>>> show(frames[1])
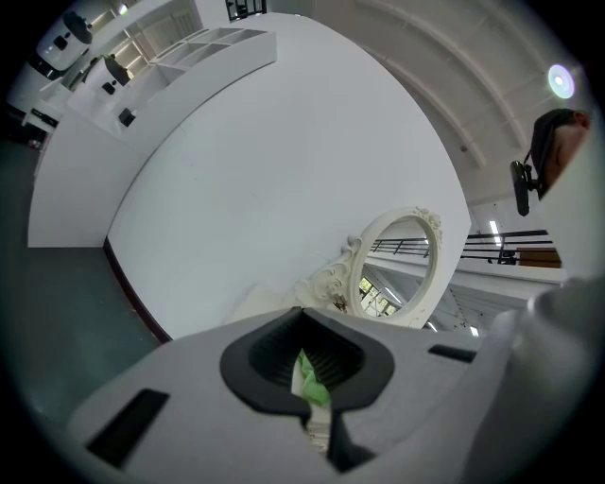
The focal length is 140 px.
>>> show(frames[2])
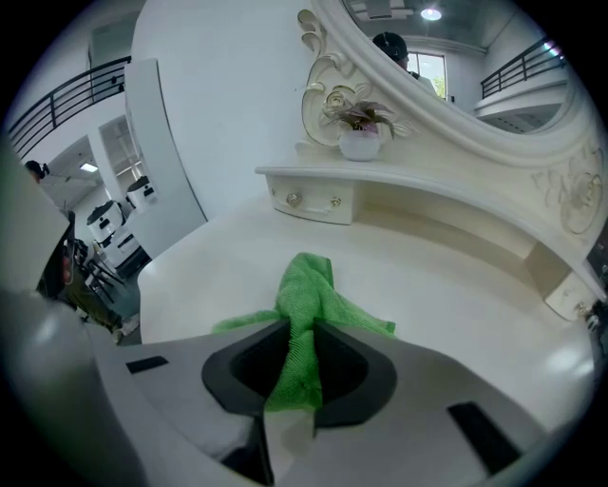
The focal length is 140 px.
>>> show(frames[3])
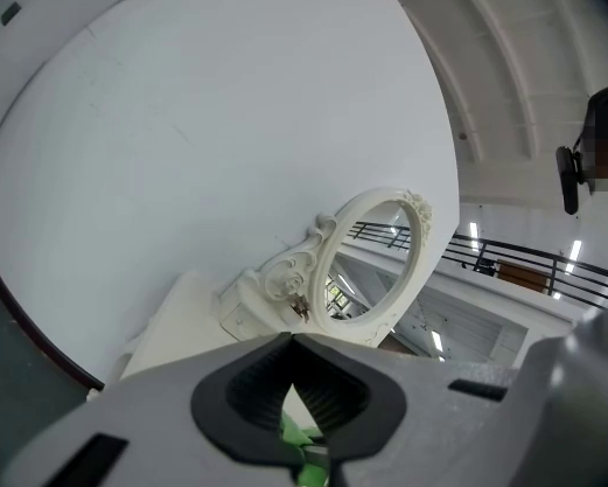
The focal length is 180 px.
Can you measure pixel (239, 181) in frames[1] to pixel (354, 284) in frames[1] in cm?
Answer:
The real-world distance between pixel (239, 181) in frames[1] and pixel (354, 284) in frames[1] is approximately 68.1 centimeters.
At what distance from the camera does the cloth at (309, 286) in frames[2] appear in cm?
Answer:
The distance between the lens and the cloth at (309, 286) in frames[2] is 12.1 centimeters.
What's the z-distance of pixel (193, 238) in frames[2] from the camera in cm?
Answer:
The camera is separated from pixel (193, 238) in frames[2] by 25.4 centimeters.
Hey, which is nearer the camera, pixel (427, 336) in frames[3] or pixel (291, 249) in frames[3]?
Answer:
Of pixel (427, 336) in frames[3] and pixel (291, 249) in frames[3], nearest the camera position is pixel (291, 249) in frames[3].
